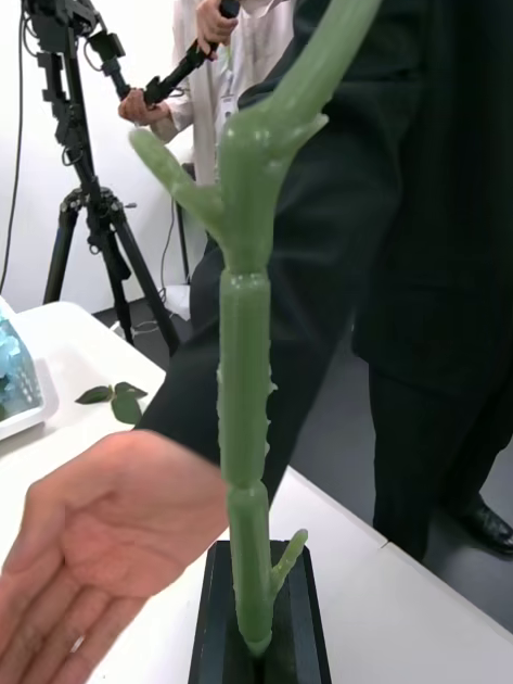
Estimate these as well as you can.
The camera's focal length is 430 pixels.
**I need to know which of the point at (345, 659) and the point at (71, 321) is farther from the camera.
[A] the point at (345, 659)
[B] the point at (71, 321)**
B

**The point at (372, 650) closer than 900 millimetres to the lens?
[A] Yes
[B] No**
A

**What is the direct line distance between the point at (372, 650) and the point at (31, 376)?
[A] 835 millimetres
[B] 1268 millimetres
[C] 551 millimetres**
C

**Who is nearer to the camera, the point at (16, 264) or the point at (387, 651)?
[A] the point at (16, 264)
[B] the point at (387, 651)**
B

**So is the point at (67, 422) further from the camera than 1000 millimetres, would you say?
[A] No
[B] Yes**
A

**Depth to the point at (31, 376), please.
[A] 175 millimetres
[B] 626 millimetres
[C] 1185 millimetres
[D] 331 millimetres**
B

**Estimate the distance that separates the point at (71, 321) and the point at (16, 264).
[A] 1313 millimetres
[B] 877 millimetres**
A

